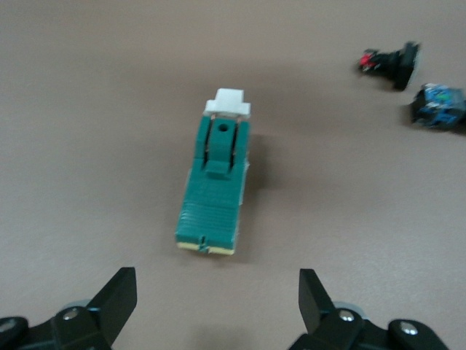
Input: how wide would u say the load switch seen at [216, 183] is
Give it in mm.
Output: The load switch seen at [216, 183]: about 44 millimeters.
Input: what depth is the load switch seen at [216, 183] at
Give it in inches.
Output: It's roughly 8.7 inches from the lens.
